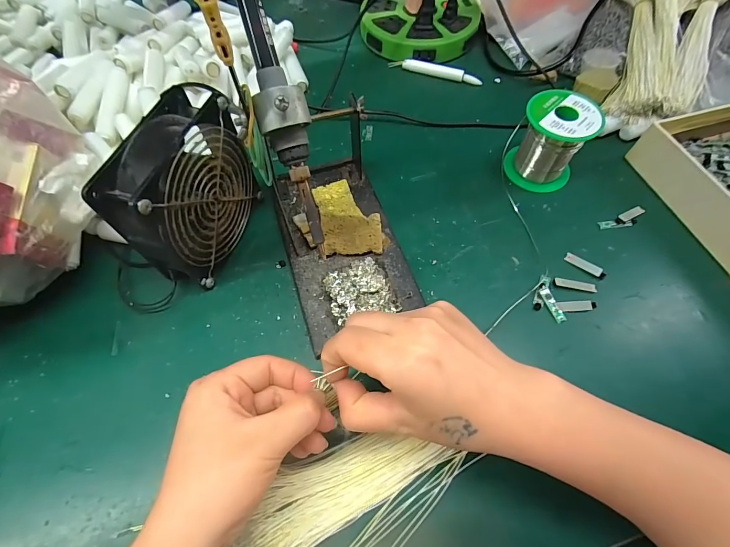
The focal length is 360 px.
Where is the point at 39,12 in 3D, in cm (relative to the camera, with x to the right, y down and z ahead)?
(-43.1, -34.6, 47.0)

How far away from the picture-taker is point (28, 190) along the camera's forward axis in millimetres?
257

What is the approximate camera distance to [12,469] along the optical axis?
253 mm

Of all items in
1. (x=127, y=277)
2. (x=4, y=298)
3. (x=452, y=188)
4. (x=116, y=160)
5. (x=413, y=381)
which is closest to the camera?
(x=413, y=381)

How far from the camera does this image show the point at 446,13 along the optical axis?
1.450 feet

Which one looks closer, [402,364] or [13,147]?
[402,364]

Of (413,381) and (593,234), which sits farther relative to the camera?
(593,234)

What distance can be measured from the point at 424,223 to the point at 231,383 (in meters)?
0.231

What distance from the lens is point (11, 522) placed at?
23.5cm

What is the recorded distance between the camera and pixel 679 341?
29.4 centimetres

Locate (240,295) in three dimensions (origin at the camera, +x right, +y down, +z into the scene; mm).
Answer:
(-111, 20, 316)

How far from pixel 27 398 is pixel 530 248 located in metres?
0.439

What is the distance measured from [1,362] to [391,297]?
0.323 meters

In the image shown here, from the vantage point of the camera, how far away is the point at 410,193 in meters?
0.370

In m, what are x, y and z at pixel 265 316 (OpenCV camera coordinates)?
(-0.086, 0.037, 0.307)

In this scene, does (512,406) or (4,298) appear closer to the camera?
(512,406)

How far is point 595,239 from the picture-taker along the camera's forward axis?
34.0 cm

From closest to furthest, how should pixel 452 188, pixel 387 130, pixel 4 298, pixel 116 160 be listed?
1. pixel 116 160
2. pixel 4 298
3. pixel 452 188
4. pixel 387 130

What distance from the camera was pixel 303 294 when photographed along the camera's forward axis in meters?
0.306

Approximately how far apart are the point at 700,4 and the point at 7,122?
636mm

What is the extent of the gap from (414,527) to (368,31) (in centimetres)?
52.6

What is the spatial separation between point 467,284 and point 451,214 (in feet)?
0.258

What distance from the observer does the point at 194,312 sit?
0.309 m
